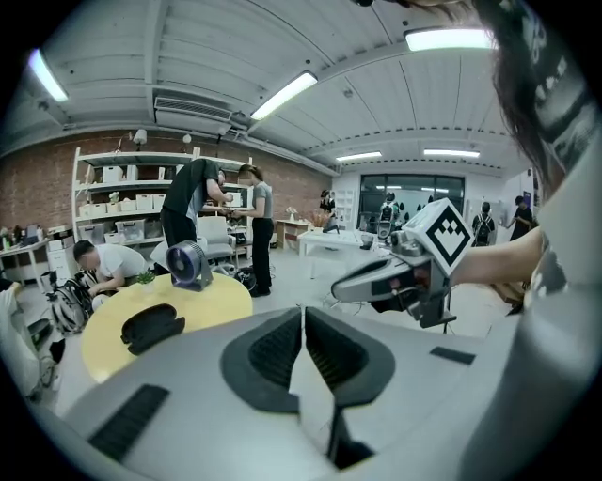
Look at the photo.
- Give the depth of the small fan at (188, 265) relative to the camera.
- 43 cm
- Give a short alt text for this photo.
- Gripper's view of a busy workshop
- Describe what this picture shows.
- A fisheye view over a gripper's dark jaws shows a busy workshop-like room with a yellow round table holding a fan and a black case, several people, and shelves full of boxes and bins.
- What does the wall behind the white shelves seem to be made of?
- It seems to be made of reddish-brown brick.
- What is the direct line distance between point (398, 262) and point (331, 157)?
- 488 cm
